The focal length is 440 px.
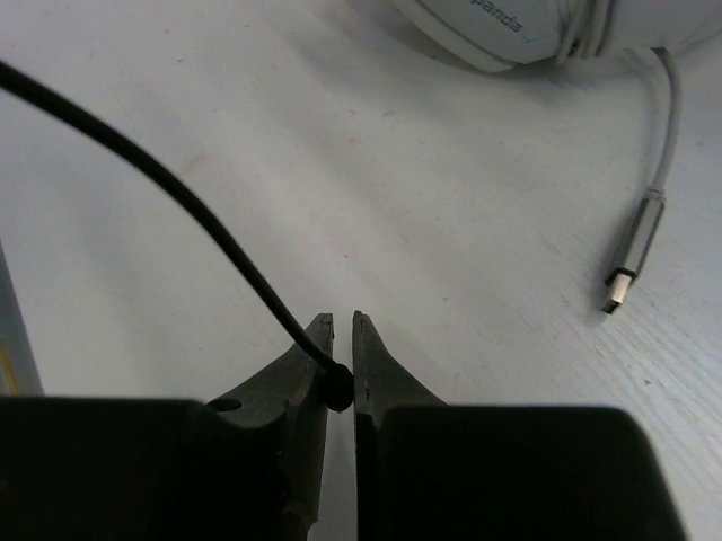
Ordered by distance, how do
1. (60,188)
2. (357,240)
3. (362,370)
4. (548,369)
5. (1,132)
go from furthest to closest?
1. (1,132)
2. (60,188)
3. (357,240)
4. (548,369)
5. (362,370)

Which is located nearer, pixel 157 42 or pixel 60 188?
pixel 60 188

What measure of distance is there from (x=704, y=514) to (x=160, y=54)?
0.346 metres

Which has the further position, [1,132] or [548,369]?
[1,132]

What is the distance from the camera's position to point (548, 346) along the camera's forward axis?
16.4 centimetres

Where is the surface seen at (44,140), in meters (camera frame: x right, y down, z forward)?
(-0.189, -0.082, 0.260)

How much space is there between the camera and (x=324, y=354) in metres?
0.110

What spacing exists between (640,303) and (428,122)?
0.409ft

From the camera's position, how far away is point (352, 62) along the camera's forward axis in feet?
0.804

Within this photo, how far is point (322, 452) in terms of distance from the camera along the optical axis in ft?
0.412

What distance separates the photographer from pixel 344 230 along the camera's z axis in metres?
0.199

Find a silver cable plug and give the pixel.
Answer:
(632, 254)

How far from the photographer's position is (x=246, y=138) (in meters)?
0.234

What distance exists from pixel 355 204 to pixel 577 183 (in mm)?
97

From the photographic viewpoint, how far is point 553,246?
0.591 feet

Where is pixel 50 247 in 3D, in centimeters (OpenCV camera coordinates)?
(-15.9, -1.5, 22.4)

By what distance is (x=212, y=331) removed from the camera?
0.188 meters

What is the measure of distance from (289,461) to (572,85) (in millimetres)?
222
